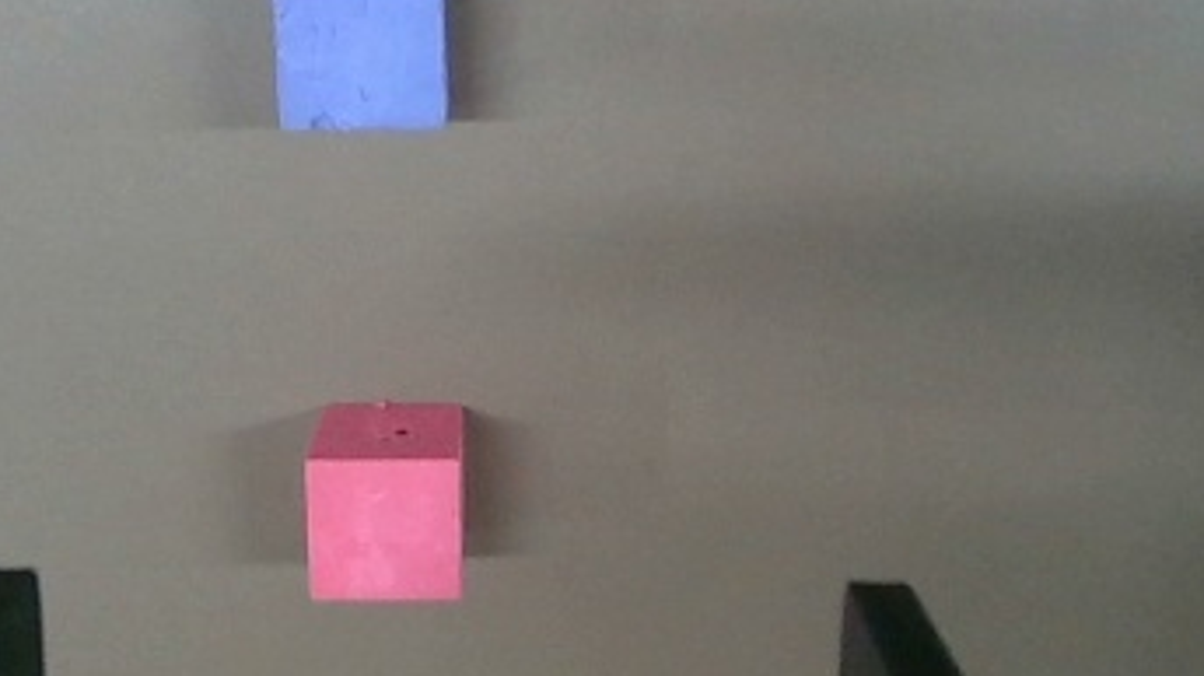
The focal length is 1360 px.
Prompt: How wide do my fingers need to spread to hold the pinkish-red cube at x=386, y=502? Round it.
Response: Approximately 6 centimetres.

Prompt: Distance of the pinkish-red cube at x=386, y=502 from the lens? Round it.
Response: Approximately 53 centimetres.

